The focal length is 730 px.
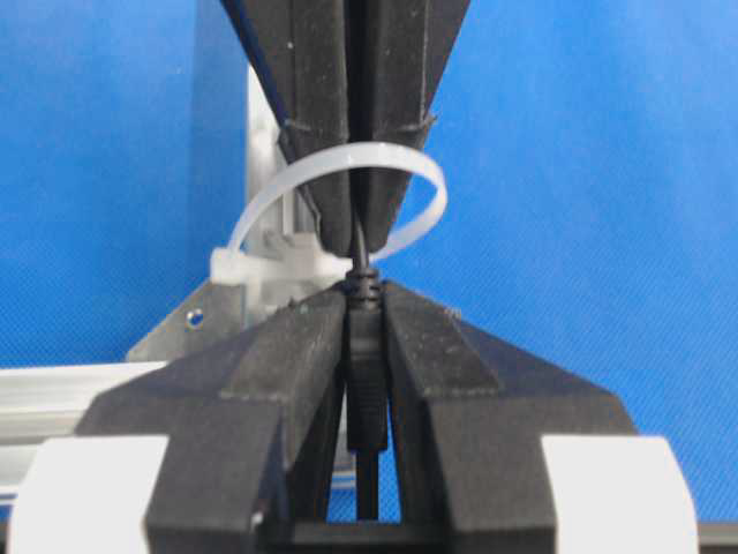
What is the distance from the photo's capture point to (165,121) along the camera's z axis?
0.250m

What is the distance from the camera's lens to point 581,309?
22.4 cm

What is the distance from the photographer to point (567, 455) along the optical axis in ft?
0.220

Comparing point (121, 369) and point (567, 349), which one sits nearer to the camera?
point (121, 369)

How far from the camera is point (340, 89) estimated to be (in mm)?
144

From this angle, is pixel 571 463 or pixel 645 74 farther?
pixel 645 74

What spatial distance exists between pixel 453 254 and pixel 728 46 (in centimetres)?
13.6

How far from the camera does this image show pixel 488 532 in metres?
0.061

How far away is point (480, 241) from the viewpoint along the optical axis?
23.3 cm

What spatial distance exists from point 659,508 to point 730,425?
6.72 inches

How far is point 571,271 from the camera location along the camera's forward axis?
22.9 cm

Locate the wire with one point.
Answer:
(367, 382)

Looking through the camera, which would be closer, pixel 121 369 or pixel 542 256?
pixel 121 369

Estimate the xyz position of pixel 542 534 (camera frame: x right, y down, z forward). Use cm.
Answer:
(1.5, 2.2, 6.1)

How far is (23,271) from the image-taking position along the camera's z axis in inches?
8.92

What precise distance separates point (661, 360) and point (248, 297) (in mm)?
123

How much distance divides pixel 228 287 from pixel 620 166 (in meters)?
0.138

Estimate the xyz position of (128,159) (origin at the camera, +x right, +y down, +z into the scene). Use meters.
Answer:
(-0.076, -0.037, 0.244)
